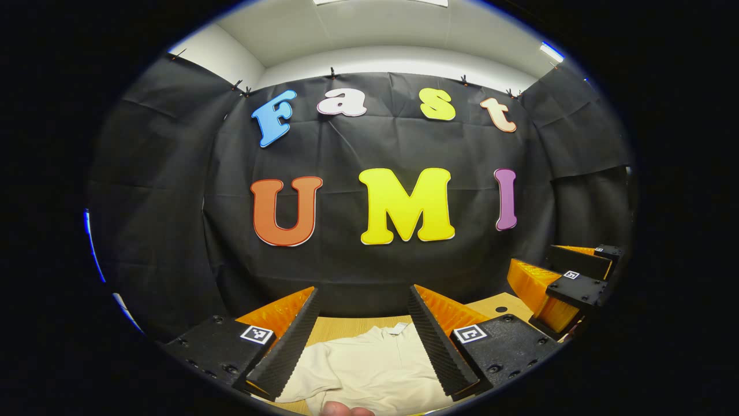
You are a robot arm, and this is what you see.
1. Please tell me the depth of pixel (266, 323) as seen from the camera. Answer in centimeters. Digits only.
7.3
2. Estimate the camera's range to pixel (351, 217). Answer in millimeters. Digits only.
662
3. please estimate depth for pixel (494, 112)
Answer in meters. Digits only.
0.692
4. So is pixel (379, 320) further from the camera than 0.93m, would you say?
No.
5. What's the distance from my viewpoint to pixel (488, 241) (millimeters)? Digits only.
662
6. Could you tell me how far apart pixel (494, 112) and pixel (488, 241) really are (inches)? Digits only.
30.6
